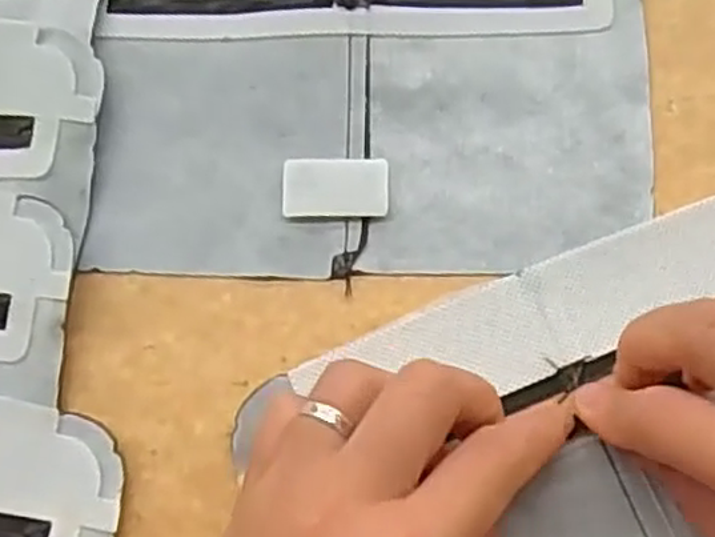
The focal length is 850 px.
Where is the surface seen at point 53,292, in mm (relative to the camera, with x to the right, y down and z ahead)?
(-90, 7, 260)

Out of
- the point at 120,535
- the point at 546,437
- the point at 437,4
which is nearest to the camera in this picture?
the point at 546,437

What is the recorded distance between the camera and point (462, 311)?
0.255 meters

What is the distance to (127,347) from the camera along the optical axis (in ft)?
0.872

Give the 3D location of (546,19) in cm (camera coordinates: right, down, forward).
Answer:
(6.2, -8.2, 27.3)

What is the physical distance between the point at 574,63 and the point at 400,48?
0.186 ft

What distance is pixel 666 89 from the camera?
0.875 feet

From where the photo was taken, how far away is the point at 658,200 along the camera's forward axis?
259 millimetres

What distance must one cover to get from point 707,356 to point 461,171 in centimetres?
10.0

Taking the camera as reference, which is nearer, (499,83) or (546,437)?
(546,437)

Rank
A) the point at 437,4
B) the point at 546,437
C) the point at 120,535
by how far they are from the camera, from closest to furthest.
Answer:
1. the point at 546,437
2. the point at 120,535
3. the point at 437,4

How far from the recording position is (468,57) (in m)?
0.273

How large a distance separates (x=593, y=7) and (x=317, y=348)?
14.1 centimetres

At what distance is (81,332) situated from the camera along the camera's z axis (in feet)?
0.874

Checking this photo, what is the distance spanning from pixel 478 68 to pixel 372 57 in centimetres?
3.5

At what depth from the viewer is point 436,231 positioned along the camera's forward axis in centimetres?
26.4

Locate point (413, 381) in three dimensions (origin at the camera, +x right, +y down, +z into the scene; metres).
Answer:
(0.014, 0.028, 0.211)

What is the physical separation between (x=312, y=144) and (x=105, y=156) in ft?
0.215

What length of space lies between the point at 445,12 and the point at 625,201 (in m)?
0.085

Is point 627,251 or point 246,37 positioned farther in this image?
point 246,37

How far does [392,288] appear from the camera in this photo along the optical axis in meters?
0.263

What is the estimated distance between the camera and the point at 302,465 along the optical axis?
0.701 feet
